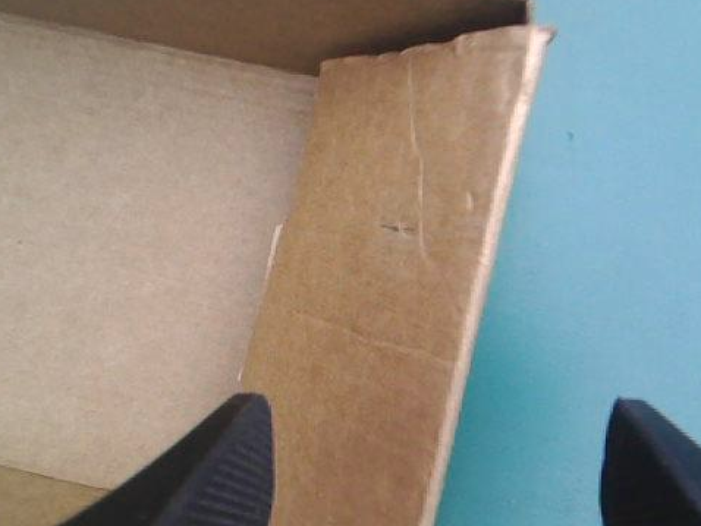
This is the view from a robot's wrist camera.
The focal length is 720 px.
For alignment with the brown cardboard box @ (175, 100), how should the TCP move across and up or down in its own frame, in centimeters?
left by 10.1, up by 3.0
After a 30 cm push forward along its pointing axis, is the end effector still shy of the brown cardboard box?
no
